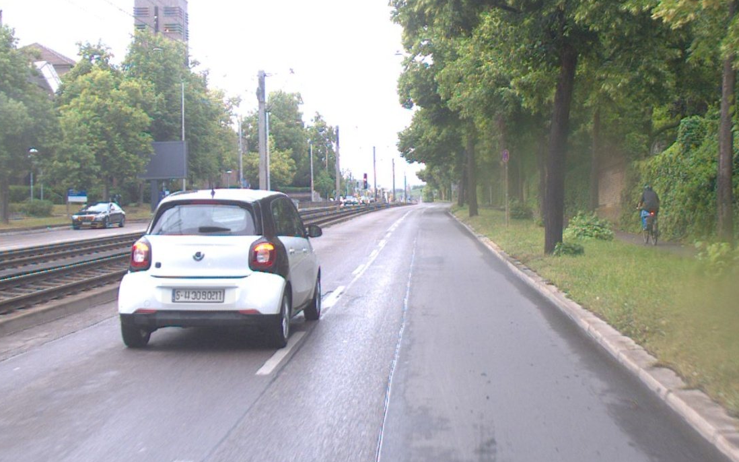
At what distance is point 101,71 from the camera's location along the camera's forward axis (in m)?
77.4

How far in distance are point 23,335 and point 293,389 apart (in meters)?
4.77

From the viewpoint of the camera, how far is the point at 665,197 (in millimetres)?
32941

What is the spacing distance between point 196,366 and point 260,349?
624 mm

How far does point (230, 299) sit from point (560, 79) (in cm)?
1670

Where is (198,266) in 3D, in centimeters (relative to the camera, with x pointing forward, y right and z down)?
(996, -153, 30)

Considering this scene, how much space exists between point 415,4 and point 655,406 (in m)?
16.9

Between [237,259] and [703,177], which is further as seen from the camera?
[703,177]

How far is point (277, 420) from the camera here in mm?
7379

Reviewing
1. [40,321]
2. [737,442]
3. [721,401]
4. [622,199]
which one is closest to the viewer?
[737,442]

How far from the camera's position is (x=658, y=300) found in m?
12.7

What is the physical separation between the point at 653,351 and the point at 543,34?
36.7ft

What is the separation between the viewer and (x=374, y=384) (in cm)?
879

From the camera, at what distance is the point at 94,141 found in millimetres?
75135

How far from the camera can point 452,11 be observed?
21.0m

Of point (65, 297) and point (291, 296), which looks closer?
point (291, 296)

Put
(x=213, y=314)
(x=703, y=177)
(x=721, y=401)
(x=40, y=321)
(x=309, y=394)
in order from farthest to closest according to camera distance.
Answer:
(x=703, y=177), (x=40, y=321), (x=213, y=314), (x=309, y=394), (x=721, y=401)

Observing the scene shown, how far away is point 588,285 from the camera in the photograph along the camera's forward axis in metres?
15.5

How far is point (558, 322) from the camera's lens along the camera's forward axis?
12888mm

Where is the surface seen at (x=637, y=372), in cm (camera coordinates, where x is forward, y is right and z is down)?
(930, 231, 116)

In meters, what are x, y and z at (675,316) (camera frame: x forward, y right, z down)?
(11.18, 3.19, 0.85)

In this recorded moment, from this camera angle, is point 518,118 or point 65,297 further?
point 518,118

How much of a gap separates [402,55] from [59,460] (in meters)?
51.9
